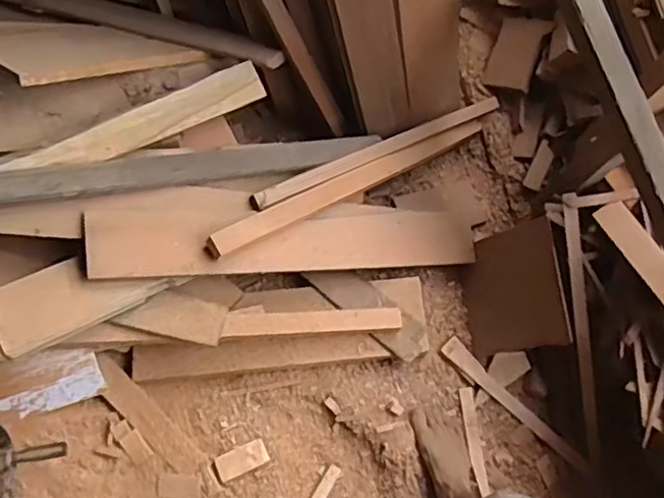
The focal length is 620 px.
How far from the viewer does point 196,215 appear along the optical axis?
45.60 inches

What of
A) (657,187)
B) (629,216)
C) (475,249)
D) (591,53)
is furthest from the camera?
(475,249)

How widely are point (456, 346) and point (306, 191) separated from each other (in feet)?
1.48

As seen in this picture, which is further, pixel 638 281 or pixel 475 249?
pixel 475 249

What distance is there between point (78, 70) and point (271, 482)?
819 millimetres

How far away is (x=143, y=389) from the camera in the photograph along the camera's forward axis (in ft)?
4.03

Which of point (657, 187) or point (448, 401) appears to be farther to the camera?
point (448, 401)

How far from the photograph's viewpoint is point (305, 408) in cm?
127.1

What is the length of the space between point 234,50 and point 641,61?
2.588 feet

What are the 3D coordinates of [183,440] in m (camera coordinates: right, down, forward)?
(-0.284, 0.369, 1.232)

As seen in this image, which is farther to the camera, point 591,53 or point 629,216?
point 629,216

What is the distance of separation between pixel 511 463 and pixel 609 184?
57.1cm

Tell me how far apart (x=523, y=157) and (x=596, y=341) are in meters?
0.45

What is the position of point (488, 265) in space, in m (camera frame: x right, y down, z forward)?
(0.333, 0.035, 1.309)

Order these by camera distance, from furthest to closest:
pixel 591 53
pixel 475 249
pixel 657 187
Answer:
pixel 475 249, pixel 591 53, pixel 657 187

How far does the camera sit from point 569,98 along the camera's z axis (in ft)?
4.31

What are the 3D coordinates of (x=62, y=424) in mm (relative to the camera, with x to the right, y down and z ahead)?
(-498, 325, 1202)

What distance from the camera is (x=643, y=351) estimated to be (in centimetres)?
103.0

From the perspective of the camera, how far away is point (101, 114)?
1102 millimetres

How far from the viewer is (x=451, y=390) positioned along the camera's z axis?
49.49 inches

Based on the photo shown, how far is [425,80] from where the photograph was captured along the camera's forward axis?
50.13 inches

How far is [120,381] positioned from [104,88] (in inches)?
21.30

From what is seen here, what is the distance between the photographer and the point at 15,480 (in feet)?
3.68
